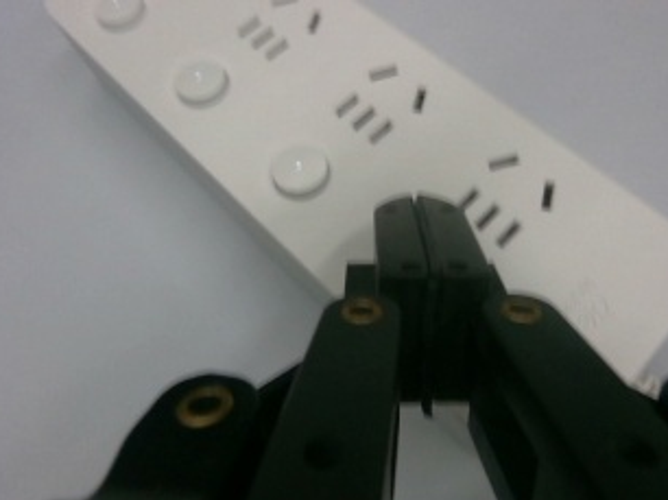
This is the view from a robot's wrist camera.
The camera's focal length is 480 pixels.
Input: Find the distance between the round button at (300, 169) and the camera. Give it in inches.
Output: 4.8
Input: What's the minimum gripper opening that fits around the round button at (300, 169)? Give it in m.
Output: 0.015
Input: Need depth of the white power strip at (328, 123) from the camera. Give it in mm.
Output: 127
